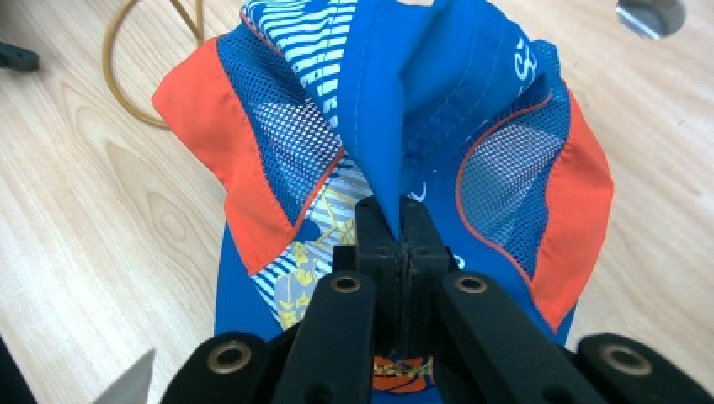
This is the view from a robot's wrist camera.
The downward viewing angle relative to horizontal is 75°.
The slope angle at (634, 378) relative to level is 58°.
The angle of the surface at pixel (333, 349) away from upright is 33°.
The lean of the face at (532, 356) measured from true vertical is 31°.
